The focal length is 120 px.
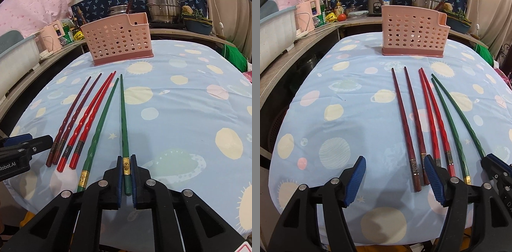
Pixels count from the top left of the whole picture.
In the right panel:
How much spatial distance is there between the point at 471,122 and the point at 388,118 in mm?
146

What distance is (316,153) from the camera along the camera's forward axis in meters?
0.147

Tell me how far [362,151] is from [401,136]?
2.20 inches

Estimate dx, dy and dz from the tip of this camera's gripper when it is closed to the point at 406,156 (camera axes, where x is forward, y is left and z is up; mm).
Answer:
(15, -16, -4)

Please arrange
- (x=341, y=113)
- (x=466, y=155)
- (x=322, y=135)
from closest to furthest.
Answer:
(x=466, y=155)
(x=322, y=135)
(x=341, y=113)

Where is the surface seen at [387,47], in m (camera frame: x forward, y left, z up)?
(0.267, 0.000, 0.209)

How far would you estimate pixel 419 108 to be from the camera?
0.185m

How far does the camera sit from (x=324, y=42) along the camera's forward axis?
19.18 inches

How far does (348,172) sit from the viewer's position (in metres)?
0.090

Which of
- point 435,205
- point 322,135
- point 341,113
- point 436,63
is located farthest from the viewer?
point 436,63

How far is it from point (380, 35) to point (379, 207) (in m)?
0.570

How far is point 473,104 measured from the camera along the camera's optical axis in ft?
0.630

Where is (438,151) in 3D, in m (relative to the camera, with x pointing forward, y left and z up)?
(0.143, -0.067, -0.033)

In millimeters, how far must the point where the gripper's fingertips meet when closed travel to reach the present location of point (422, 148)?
41

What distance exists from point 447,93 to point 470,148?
0.372 feet

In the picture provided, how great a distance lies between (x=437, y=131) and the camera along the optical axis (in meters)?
0.162

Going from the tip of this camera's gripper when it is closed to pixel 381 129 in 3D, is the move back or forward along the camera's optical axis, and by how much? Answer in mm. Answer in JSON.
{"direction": "forward", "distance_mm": 36}

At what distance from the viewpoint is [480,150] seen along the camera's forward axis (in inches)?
5.48

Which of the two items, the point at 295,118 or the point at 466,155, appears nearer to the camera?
the point at 466,155

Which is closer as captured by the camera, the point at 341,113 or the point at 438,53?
the point at 341,113

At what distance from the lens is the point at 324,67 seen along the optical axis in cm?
26.8

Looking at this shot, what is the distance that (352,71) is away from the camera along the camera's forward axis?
0.805 feet

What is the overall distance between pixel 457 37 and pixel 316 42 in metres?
0.926

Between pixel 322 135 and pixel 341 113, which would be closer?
pixel 322 135

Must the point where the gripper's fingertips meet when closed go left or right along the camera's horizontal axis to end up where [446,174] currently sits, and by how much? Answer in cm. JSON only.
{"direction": "right", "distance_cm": 3.8}

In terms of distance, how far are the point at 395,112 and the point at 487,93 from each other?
0.822 ft

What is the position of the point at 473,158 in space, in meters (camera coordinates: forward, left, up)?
(0.136, -0.127, -0.049)
